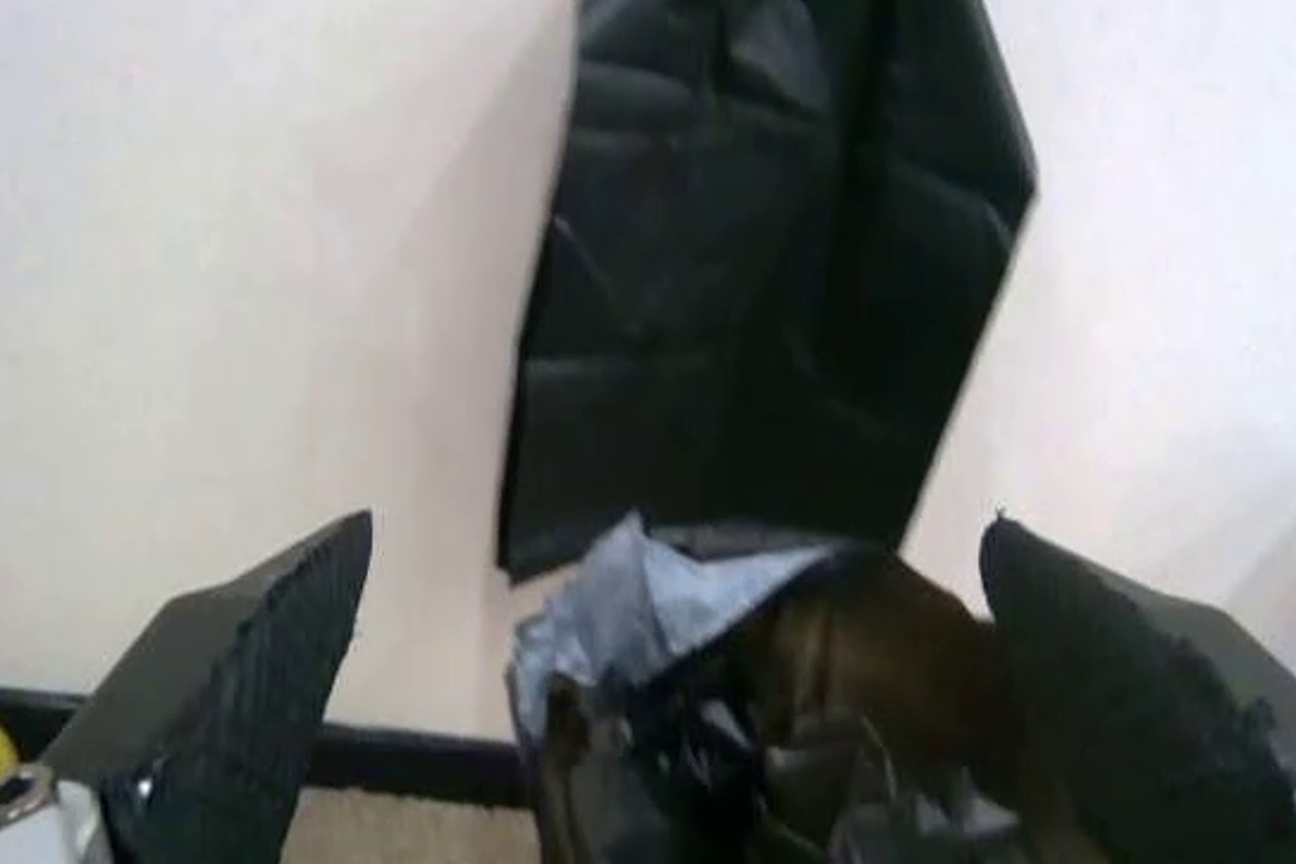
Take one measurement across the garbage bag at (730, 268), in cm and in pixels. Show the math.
True span ~ 27.9 cm
Edges: (542, 245), (992, 302)
Apparent span = sqrt((992 - 542)**2 + (302 - 245)**2) = 454 px
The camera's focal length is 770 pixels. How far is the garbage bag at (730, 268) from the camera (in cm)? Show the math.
Distance from the camera = focal length * true span / apparent span = 770 * 27.9 / 454 = 47.3 cm
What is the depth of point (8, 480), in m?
0.483
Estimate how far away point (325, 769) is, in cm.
60.8
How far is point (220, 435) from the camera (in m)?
0.495
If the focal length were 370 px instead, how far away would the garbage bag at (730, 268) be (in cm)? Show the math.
Distance from the camera = focal length * true span / apparent span = 370 * 27.9 / 454 = 22.7 cm
